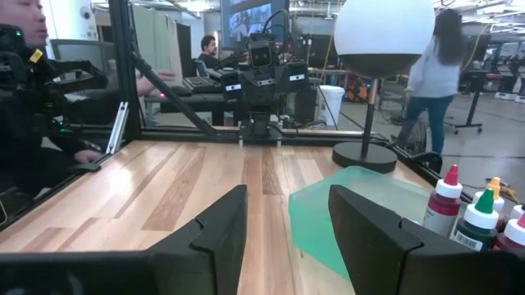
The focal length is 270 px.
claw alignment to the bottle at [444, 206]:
right 9 inches and down 5 inches
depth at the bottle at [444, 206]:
13 inches
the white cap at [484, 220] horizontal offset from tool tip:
right 9 inches
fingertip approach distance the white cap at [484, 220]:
5 inches
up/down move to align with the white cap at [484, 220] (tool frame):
down 4 inches
